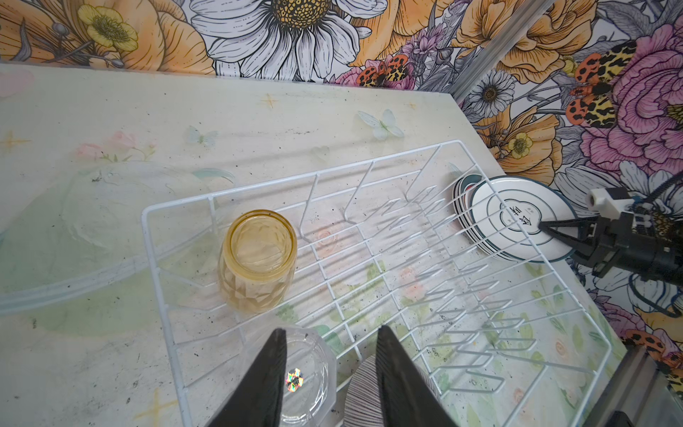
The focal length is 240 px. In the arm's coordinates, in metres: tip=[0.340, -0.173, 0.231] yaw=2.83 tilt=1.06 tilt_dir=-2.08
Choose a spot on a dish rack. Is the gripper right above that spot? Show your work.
Dish rack: pixel (390, 264)
Going straight down, the gripper lands at: (264, 359)
Gap right in the picture ≈ 0.178 m
Gap up in the picture ≈ 0.122 m
Picture right, in the arm's axes = (cos(yaw), sin(yaw)) = (cos(2.83), sin(2.83)) = (-0.952, 0.307)
Picture up, in the arm's axes = (-sin(yaw), cos(yaw)) = (-0.307, -0.952)
Move = gap right * picture right + gap up * picture up = 0.178 * (-0.952, 0.307) + 0.122 * (-0.307, -0.952) = (-0.207, -0.061) m
New position = tip + move = (0.340, -0.173) + (-0.207, -0.061) = (0.133, -0.234) m
Length of the move = sqrt((-0.207)^2 + (-0.061)^2) = 0.216 m
Lined up (within 0.02 m)? 0.216 >= 0.02, so no
